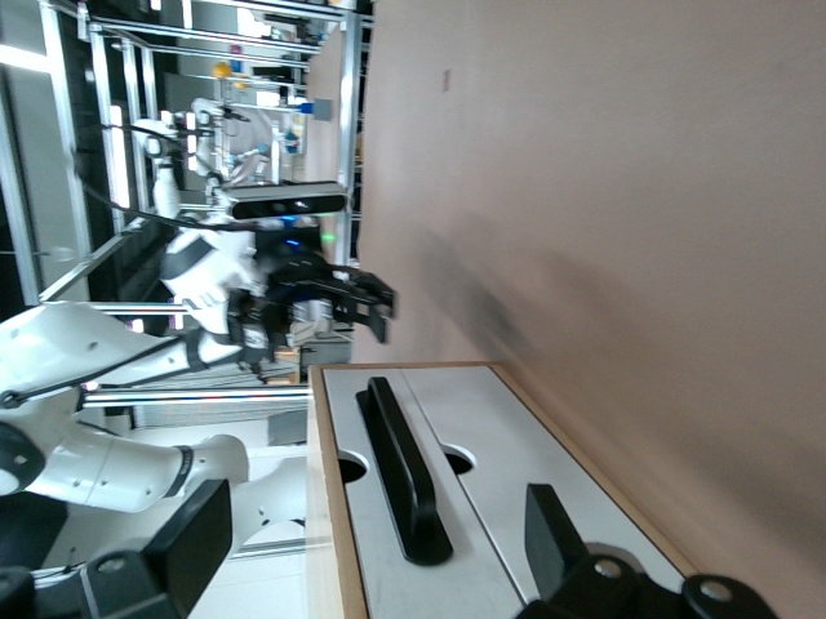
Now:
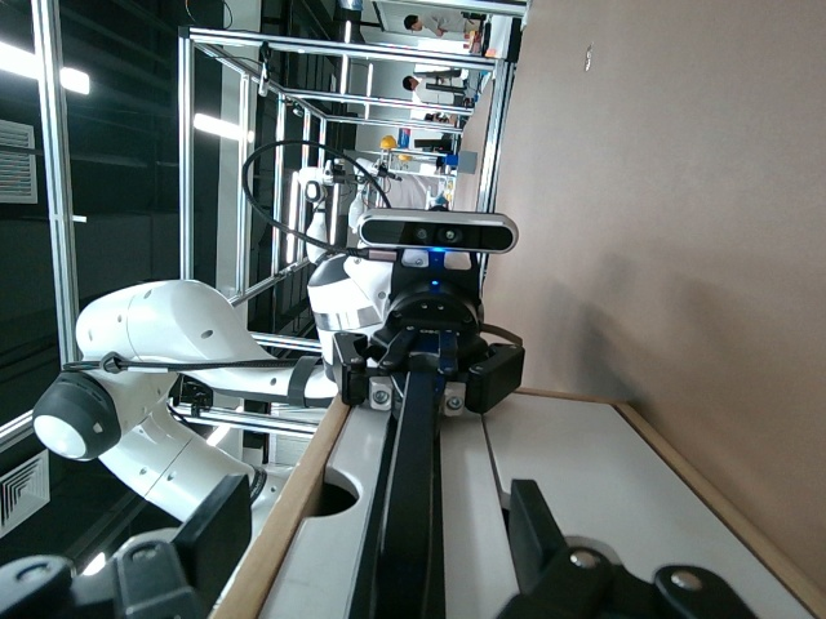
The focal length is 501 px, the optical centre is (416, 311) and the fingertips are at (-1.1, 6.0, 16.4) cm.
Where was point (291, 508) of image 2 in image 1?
[336, 480]
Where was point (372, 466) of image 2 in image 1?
[364, 444]
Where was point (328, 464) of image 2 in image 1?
[337, 448]
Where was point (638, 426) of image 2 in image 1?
[509, 383]
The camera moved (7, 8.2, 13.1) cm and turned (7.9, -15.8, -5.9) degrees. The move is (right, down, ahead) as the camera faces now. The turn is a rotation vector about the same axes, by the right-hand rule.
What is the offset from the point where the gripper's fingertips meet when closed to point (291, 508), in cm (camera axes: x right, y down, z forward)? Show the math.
Match in image 1: (336, 480)
Lens distortion: small
Corrected for the turn = (336, 480) rotated by (-7.9, 15.8, 5.9) degrees = (453, 557)
Shift in x = 453 - 291 = 162 px
Pixels from centre = 453 - 416 = 37 px
Depth = (focal length * move right - pixels from centre * move ahead) / shift = (501 * 7 - 37 * 13.1) / 162 = (3507 - 484.7) / 162 = 3022.3 / 162 = 18.7 cm
Right of the camera = (x - centre x) * depth / focal length = (291 - 416) * 18.7 / 501 = -4.7 cm
Down from the camera = (y - centre y) * depth / focal length = (508 - 311) * 18.7 / 501 = 7.4 cm
From the fingertips = (right, down, depth) - fingertips = (-4.7, 7.4, 18.7) - (-1.1, 6.0, 16.4) = (-3.6, 1.4, 2.3) cm
Between the fingers? no
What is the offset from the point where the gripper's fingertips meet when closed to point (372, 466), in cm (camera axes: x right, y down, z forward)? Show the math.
Match in image 1: (364, 444)
Lens distortion: small
Corrected for the turn = (364, 444) rotated by (-7.9, 15.8, 5.9) degrees = (486, 523)
Shift in x = 486 - 372 = 114 px
Pixels from centre = 486 - 416 = 70 px
Depth = (focal length * move right - pixels from centre * move ahead) / shift = (501 * 7 - 70 * 13.1) / 114 = (3507 - 917) / 114 = 2590 / 114 = 22.7 cm
Right of the camera = (x - centre x) * depth / focal length = (372 - 416) * 22.7 / 501 = -2.0 cm
Down from the camera = (y - centre y) * depth / focal length = (466 - 311) * 22.7 / 501 = 7.0 cm
From the fingertips = (right, down, depth) - fingertips = (-2.0, 7.0, 22.7) - (-1.1, 6.0, 16.4) = (-0.9, 1.0, 6.3) cm
Between the fingers? no
